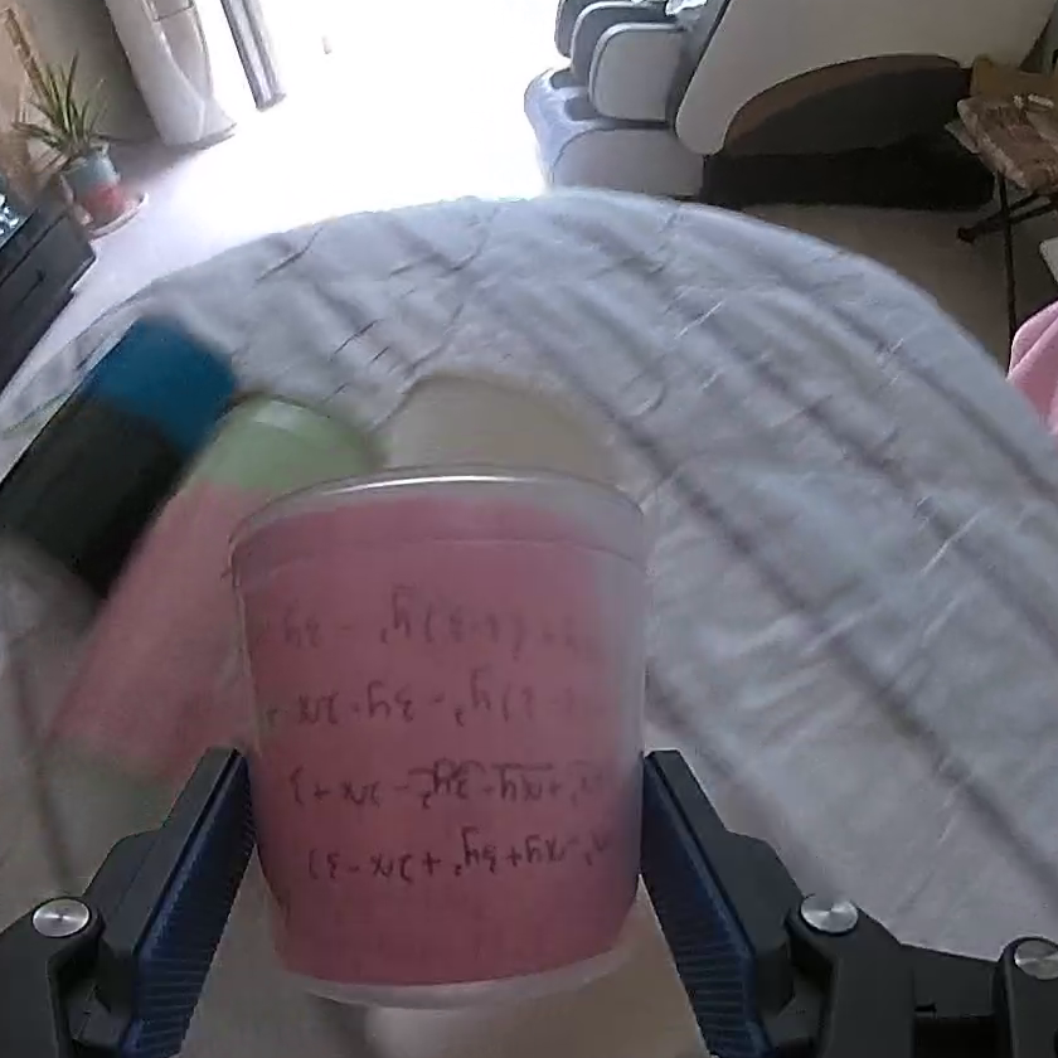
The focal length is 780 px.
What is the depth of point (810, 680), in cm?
21.6
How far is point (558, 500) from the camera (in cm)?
9.7
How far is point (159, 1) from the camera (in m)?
1.806
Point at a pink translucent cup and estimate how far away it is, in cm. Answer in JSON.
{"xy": [440, 755], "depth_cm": 9.1}
